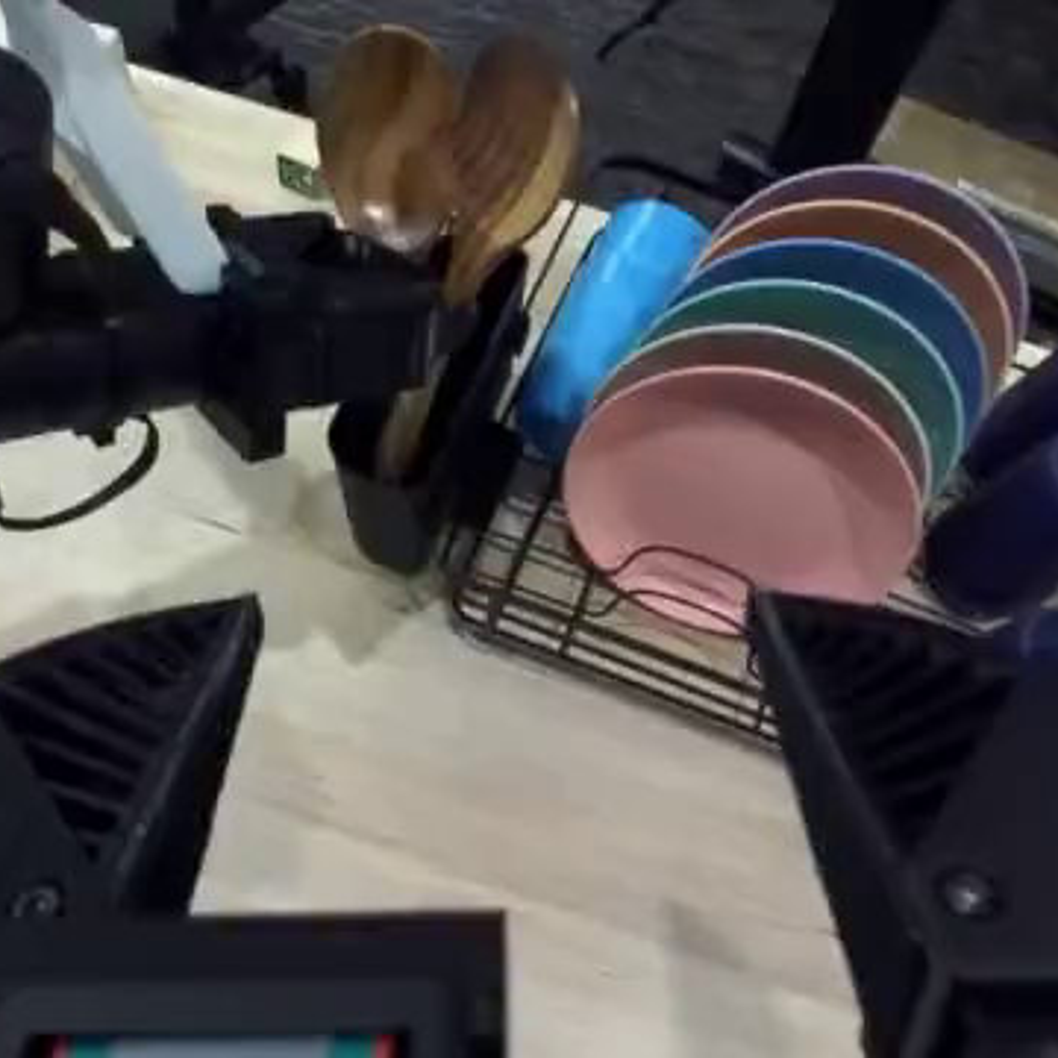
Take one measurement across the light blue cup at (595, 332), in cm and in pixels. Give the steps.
Real size ≈ 16.2 cm
Edge pixels: (529, 441), (673, 205)
Apparent size = sqrt((673 - 529)^2 + (441 - 205)^2) = 276 px
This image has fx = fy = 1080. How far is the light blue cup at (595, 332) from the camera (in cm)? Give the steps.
Distance = focal length * real size / apparent size = 1080 * 16.2 / 276 = 63.4 cm
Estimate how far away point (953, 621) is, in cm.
61.9
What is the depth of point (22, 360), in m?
0.313
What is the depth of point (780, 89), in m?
2.131
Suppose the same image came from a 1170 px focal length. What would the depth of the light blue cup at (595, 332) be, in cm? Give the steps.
Distance = focal length * real size / apparent size = 1170 * 16.2 / 276 = 68.7 cm
